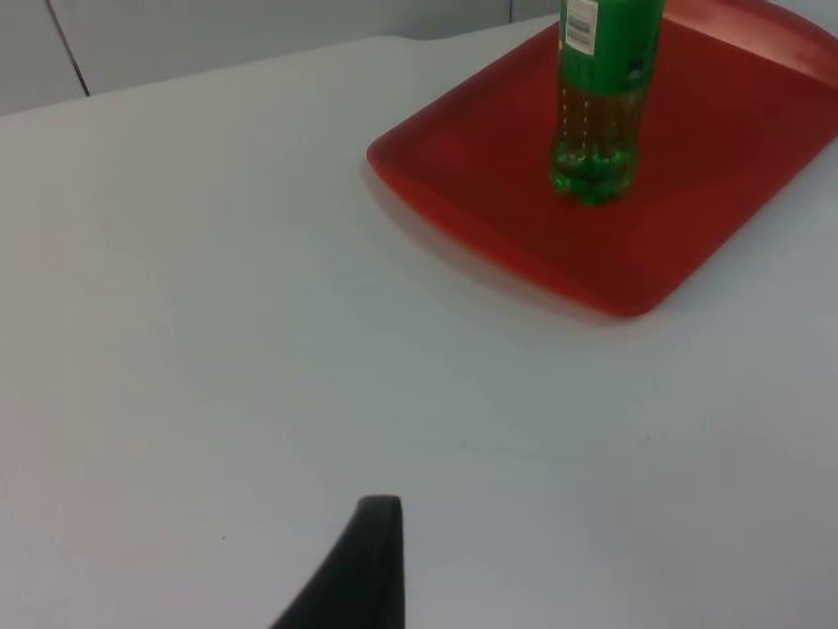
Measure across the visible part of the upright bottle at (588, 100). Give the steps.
True size ~ 5.6 cm
Edges: (558, 98), (644, 104)
Size in the image = sqrt((644 - 558)**2 + (104 - 98)**2) = 86 px
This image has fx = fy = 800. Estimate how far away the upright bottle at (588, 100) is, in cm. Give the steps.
Depth = focal length * true size / size in the image = 800 * 5.6 / 86 = 52.1 cm
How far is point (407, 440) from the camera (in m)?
0.46
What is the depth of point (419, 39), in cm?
74.6
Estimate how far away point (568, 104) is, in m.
0.53
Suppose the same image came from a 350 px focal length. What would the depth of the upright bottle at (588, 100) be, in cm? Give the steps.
Depth = focal length * true size / size in the image = 350 * 5.6 / 86 = 22.8 cm
